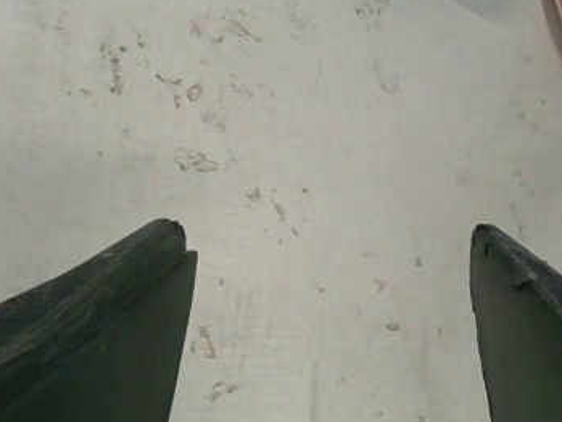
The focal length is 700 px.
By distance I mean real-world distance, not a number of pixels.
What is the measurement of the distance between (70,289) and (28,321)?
13mm

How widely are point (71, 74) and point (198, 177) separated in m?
0.07

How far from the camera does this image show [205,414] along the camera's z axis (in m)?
0.30

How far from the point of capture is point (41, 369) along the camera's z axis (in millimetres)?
84

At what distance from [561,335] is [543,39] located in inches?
20.97

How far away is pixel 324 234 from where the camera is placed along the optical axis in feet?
1.19

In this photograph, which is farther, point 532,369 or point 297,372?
point 297,372

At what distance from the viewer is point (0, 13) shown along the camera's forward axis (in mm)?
269

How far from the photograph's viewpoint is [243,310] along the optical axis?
12.70 inches

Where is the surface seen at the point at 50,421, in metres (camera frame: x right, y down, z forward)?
(-0.027, 0.025, 0.088)

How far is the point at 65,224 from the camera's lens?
274 millimetres

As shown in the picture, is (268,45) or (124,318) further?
(268,45)

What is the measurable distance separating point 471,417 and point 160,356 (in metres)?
0.33

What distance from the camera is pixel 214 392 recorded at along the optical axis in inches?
12.07

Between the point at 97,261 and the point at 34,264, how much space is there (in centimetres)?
15.6

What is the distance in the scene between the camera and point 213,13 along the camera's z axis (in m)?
0.33

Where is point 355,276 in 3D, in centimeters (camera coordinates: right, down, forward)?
(4.0, 3.4, 37.1)

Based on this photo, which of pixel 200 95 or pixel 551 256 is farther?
pixel 551 256

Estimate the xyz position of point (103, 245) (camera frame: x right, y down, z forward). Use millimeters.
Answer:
(-69, 13, 283)

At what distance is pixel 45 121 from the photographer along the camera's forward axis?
0.28 m

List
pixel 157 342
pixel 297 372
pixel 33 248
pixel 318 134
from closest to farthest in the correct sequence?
pixel 157 342
pixel 33 248
pixel 297 372
pixel 318 134

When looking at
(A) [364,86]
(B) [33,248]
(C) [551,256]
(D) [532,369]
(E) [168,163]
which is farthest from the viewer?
(C) [551,256]
